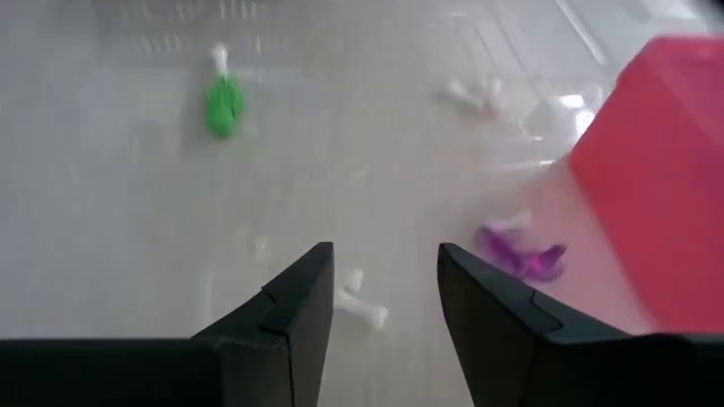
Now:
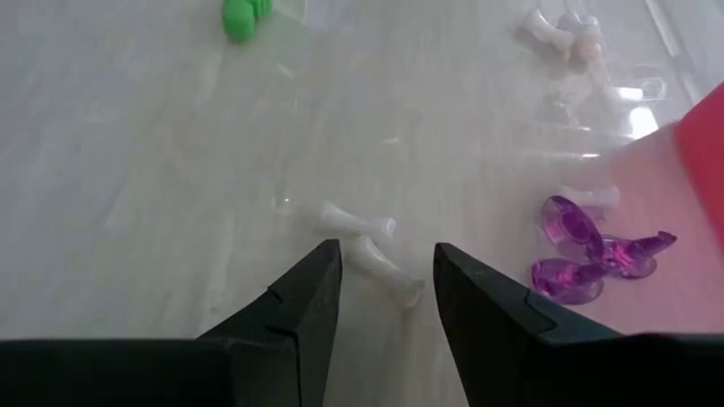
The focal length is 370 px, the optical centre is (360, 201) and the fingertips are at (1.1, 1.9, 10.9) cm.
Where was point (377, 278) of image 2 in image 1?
[350, 312]
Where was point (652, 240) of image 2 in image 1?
[553, 251]
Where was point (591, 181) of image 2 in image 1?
[508, 209]
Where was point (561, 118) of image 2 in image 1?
[482, 159]
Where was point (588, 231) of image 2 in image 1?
[509, 250]
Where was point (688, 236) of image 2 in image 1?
[586, 244]
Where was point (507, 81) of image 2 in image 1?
[435, 135]
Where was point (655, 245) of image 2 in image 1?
[557, 255]
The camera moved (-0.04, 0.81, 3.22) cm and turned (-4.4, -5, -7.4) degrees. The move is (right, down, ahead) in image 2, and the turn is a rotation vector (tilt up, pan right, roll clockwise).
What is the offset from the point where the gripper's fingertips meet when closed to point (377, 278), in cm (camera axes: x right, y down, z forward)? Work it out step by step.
Same point in image 1: (350, 312)
Lens distortion: small
With the camera's turn undone = (350, 312) rotated by (4.4, 5, 7.4) degrees = (370, 282)
Parallax in x = 370 − 377 = -7 px, too small to triangulate
Depth ≈ 11.0 cm
Right of the camera = (x − centre x) × depth ÷ focal length = (377 − 360) × 11.0 ÷ 370 = 0.5 cm
Down from the camera = (y − centre y) × depth ÷ focal length = (278 − 201) × 11.0 ÷ 370 = 2.3 cm
From the fingertips = (right, down, depth) − fingertips = (0.5, 2.3, 11.0) − (1.1, 1.9, 10.9) = (-0.6, 0.4, 0.1) cm
Would closing now pinch that exact spot? yes
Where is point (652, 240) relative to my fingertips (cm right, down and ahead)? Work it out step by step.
Same point in image 1: (553, 251)
Lens distortion: small
With the camera's turn undone = (553, 251) rotated by (4.4, 5, 7.4) degrees = (587, 252)
Parallax in x = 587 − 652 = -65 px
Pixels from centre = 587 − 360 = 227 px
Depth = (focal length × move right − pixels from centre × move ahead) ÷ parallax = (370 × (-0.04) − 227 × 3.22) ÷ (-65) = (-14.8 − 730.94) ÷ (-65) = -745.74 ÷ (-65) = 11.5 cm
Right of the camera = (x − centre x) × depth ÷ focal length = (652 − 360) × 11.5 ÷ 370 = 9.1 cm
Down from the camera = (y − centre y) × depth ÷ focal length = (240 − 201) × 11.5 ÷ 370 = 1.2 cm
From the fingertips = (right, down, depth) − fingertips = (9.1, 1.2, 11.5) − (1.1, 1.9, 10.9) = (8.0, -0.7, 0.6) cm
Would closing now pinch that exact spot? no
